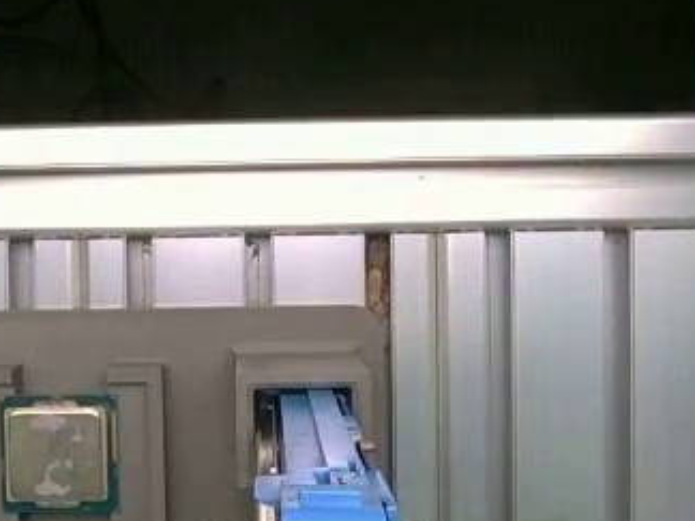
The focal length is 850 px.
**Question:** Let me know whether the processor chip exceeds 0.02m in width. Return a boolean.
**Answer:** True

**Question:** Please tell me the depth of the processor chip as seen from the camera. Answer in a sentence.
**Answer:** The camera is 0.264m from the processor chip.

